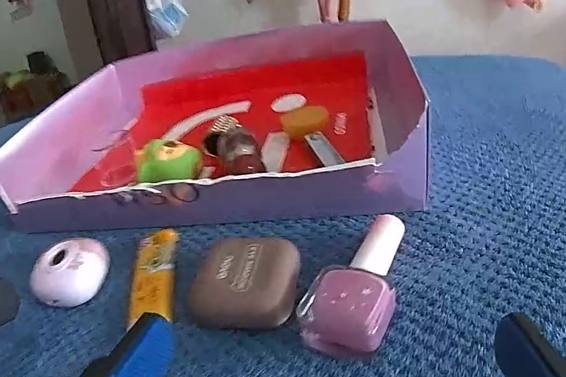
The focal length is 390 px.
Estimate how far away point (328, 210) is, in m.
0.217
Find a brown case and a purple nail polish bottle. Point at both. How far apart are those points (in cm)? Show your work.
Brown case: pixel (244, 283), depth ≈ 16.5 cm
Purple nail polish bottle: pixel (347, 309), depth ≈ 14.8 cm
Gap in the image plane ≈ 4.5 cm
Depth gap = 16.5 - 14.8 = 1.7 cm
Distance = √(gap in the image plane² + depth gap²) = √(4.5² + 1.7²) = 4.8 cm
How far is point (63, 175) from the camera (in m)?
0.293
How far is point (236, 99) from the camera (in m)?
0.380
